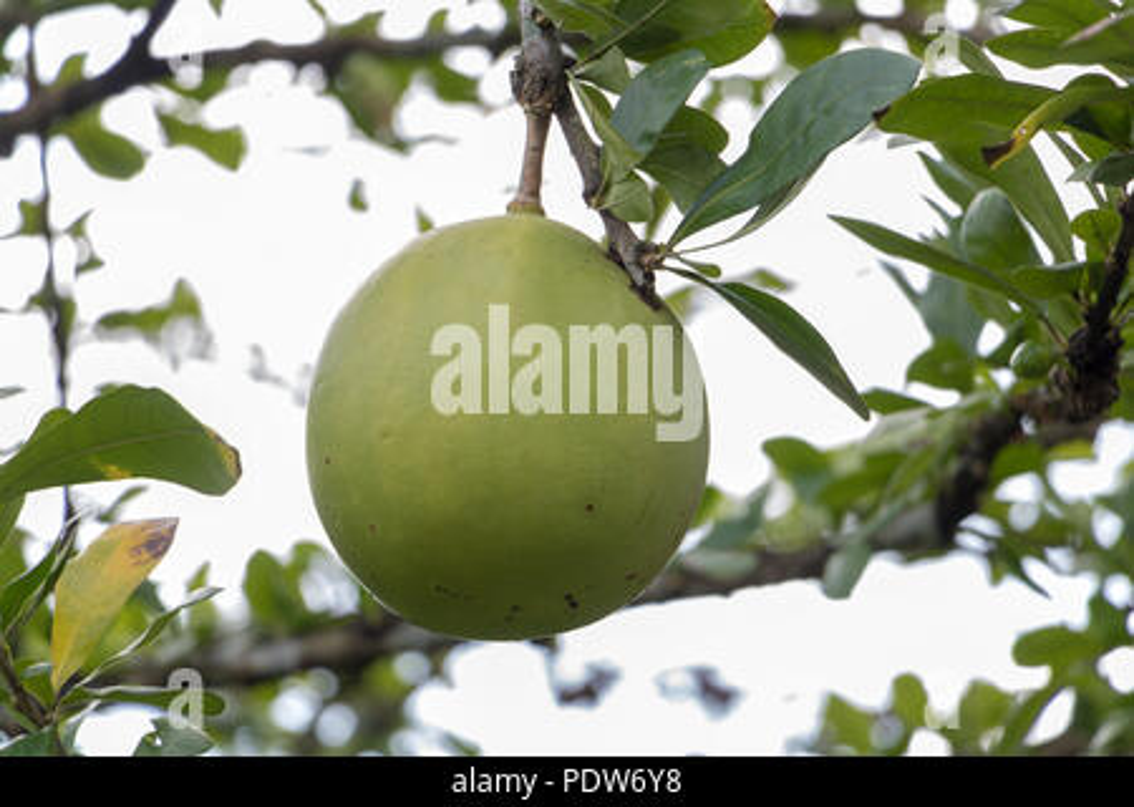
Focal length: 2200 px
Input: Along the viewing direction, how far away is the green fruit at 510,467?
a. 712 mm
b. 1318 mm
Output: a
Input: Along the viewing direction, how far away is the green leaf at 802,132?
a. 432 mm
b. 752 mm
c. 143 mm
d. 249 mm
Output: b
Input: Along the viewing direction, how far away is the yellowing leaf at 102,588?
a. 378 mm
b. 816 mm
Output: b
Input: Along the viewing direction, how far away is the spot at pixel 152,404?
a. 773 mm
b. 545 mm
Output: a
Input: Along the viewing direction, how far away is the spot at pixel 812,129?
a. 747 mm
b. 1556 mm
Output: a
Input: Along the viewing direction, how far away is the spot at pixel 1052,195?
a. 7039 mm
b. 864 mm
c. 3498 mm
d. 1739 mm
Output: b
